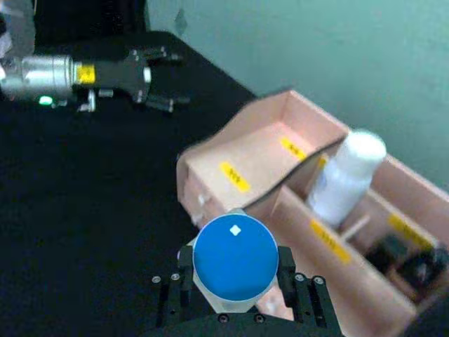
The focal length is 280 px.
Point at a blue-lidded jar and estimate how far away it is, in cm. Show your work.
Position in the image: (235, 248)
Edges: (207, 223), (260, 296)
Size in the image = √((260 − 207)² + (296 − 223)²) = 90 px
Real size ≈ 4.8 cm
Distance = focal length × real size / size in the image = 280 × 4.8 / 90 = 14.9 cm
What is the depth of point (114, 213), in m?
0.38
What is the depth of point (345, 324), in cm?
27.6
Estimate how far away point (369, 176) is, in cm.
24.3
